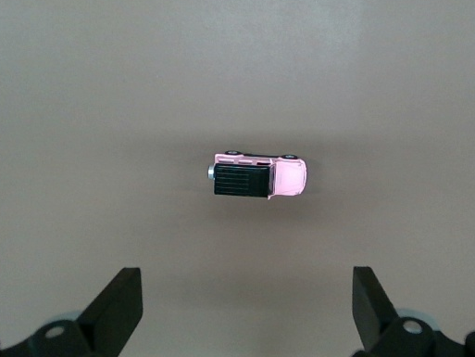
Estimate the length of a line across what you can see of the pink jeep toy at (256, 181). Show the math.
Real size ≈ 5.6 cm
Endpoints: (255, 196), (258, 155)
Size in the image = sqrt((258 - 255)^2 + (196 - 155)^2) = 41 px
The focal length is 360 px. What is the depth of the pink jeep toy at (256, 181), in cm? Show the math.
Distance = focal length * real size / size in the image = 360 * 5.6 / 41 = 49.2 cm
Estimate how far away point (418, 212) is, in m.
0.521
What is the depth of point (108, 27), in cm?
48.4
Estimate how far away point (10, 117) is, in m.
0.506
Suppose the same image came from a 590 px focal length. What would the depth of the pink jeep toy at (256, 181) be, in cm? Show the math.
Distance = focal length * real size / size in the image = 590 * 5.6 / 41 = 80.6 cm
